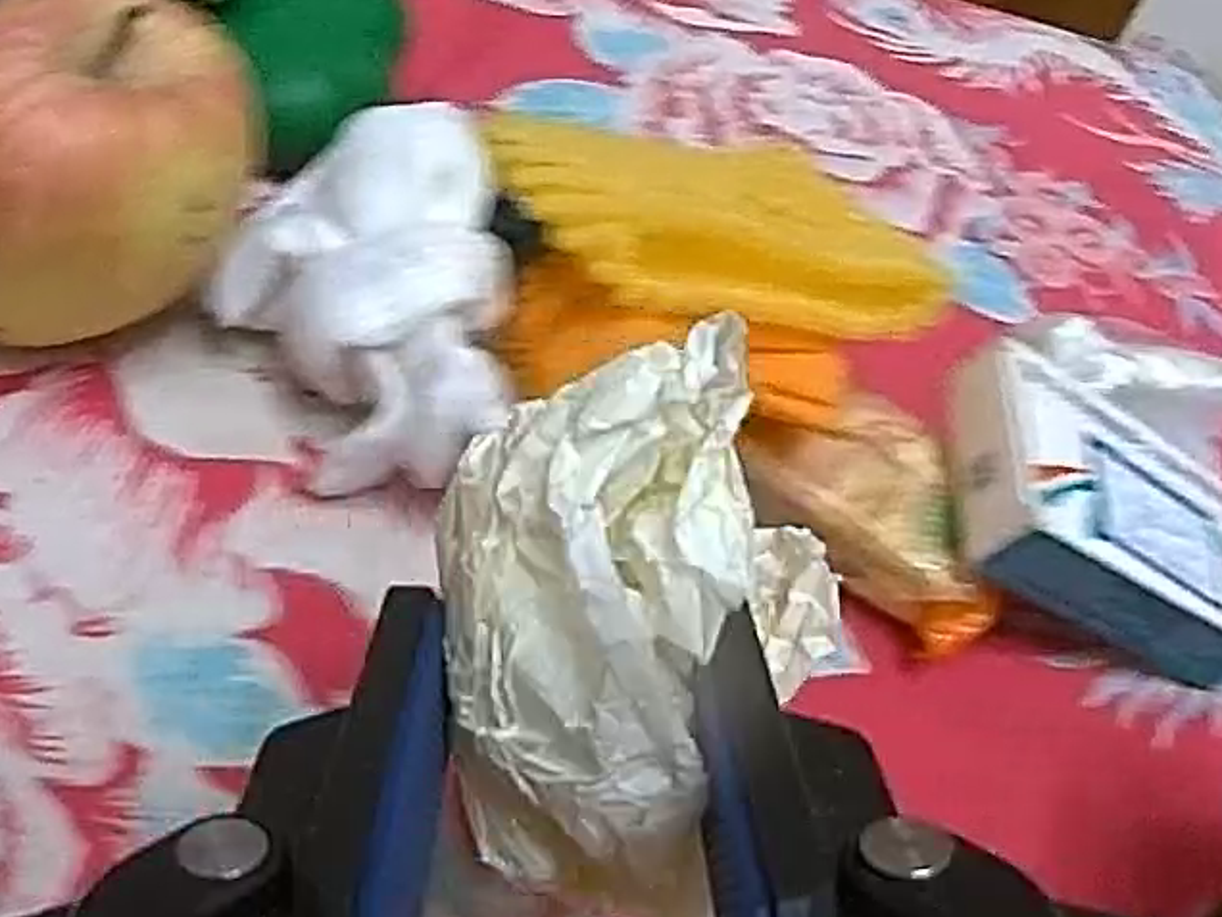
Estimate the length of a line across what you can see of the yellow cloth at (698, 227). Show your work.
True size ~ 8.4 cm
Opposite edges: (524, 204), (939, 261)
Size in pixels = sqrt((939 - 524)**2 + (261 - 204)**2) = 419 px
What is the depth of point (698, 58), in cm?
36.2
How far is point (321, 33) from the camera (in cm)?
27.9
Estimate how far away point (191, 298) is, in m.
0.243
